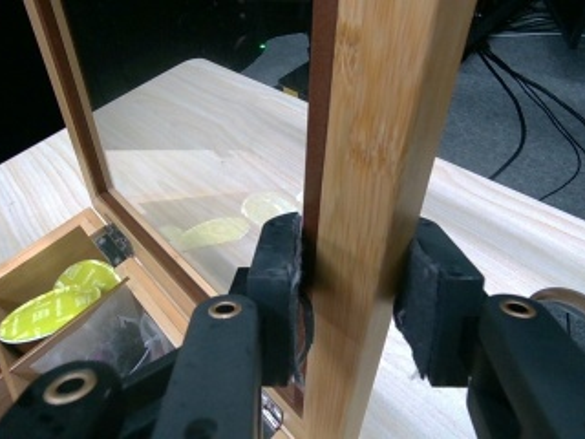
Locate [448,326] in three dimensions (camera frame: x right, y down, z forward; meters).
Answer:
(0.029, 0.020, 0.072)

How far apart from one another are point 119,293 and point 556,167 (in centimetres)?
125.9

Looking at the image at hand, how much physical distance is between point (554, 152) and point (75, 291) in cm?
131.2

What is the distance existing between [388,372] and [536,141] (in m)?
1.23

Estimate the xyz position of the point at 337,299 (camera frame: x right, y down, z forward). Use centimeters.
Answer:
(1.0, 1.7, 8.4)

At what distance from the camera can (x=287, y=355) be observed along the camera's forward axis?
0.242ft

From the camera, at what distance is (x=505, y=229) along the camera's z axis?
28.9cm

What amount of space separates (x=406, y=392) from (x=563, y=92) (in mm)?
1496

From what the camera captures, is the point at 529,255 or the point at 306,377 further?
the point at 529,255

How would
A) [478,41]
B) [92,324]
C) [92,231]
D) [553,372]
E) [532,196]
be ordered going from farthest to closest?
[478,41] → [532,196] → [92,231] → [92,324] → [553,372]

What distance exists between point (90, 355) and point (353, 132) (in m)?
0.20

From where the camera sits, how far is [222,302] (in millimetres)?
71

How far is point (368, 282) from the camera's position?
0.250 ft

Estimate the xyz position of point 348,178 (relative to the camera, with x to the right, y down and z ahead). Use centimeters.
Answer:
(1.0, -0.7, 6.7)

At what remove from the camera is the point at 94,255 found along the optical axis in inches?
11.04

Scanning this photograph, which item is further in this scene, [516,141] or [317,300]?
[516,141]

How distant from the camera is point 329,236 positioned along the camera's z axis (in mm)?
77

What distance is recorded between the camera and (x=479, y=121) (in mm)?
1305

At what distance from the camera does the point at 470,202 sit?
312 millimetres

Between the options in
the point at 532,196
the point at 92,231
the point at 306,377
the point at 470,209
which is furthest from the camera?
the point at 532,196

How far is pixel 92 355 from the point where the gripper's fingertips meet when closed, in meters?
0.16

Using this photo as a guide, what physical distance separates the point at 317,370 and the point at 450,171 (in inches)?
11.04

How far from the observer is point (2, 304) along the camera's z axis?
0.840ft

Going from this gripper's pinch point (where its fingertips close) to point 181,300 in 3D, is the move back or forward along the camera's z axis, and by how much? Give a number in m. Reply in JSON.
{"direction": "forward", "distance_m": 0.090}

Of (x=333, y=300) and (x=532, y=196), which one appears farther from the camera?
(x=532, y=196)

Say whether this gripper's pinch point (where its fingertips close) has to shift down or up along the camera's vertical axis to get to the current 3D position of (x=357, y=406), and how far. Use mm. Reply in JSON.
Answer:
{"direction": "down", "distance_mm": 44}

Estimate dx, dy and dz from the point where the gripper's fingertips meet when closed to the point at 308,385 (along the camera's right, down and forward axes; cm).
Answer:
(-1.0, 4.2, 0.5)
